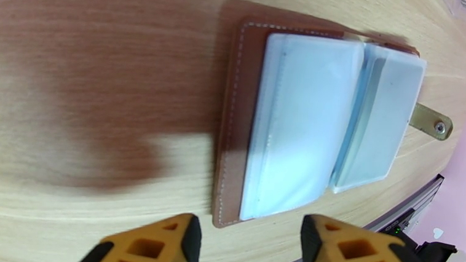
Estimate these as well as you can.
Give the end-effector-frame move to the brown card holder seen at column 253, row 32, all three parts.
0.000 meters to the right, then 0.064 meters up, then 0.033 meters forward

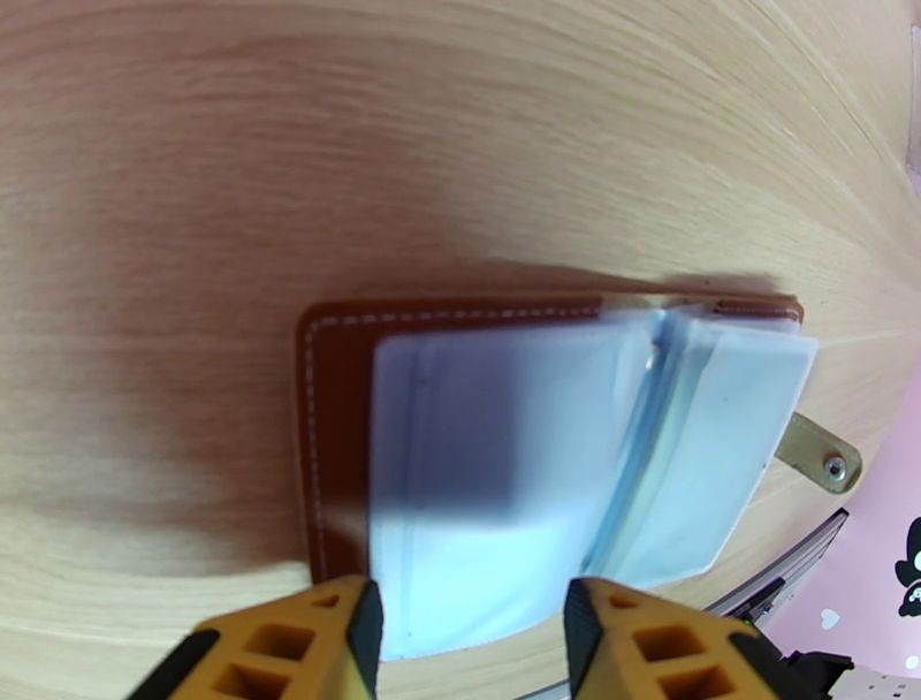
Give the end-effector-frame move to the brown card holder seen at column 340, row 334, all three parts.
0.020 meters to the left, then 0.056 meters up, then 0.006 meters forward

